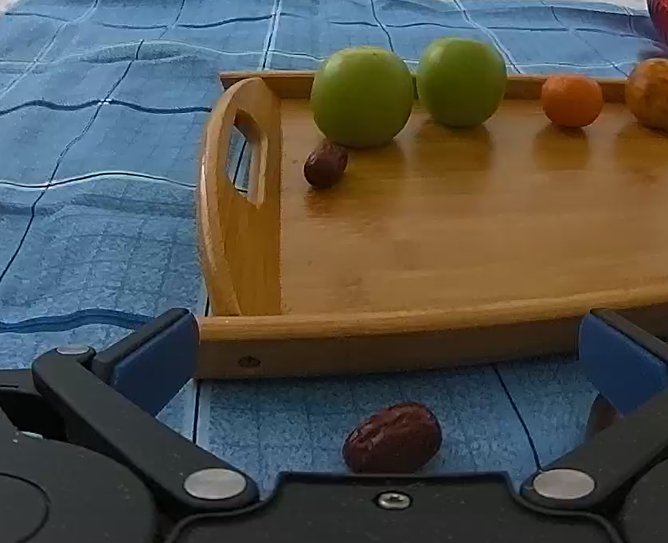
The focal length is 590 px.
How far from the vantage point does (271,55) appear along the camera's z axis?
462 millimetres

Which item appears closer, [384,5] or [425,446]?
[425,446]

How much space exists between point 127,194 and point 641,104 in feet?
1.102

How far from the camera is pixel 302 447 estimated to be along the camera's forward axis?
18.6 cm

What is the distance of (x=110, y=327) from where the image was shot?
221 mm

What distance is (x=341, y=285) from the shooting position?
245 mm

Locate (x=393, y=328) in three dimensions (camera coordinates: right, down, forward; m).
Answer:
(0.020, 0.019, 0.199)

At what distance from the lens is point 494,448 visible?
185 mm

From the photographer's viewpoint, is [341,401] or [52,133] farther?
[52,133]

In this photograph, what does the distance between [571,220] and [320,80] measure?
15.7 centimetres

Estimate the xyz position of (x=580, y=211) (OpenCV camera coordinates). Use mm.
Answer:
(127, -29, 290)

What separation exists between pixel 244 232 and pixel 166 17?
0.416 m

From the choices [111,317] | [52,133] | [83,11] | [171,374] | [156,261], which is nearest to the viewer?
[171,374]

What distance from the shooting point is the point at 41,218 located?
281mm

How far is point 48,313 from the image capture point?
0.231 meters

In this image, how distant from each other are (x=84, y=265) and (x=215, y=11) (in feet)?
1.348

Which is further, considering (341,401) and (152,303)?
(152,303)

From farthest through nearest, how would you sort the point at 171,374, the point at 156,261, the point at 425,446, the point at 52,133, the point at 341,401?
the point at 52,133
the point at 156,261
the point at 341,401
the point at 425,446
the point at 171,374

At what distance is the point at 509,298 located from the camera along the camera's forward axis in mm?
239

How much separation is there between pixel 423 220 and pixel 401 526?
0.760 feet

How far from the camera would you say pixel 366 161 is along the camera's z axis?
0.327 m

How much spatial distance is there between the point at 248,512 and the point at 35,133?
36.8 cm

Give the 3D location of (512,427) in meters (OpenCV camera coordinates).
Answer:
(0.059, 0.055, 0.193)
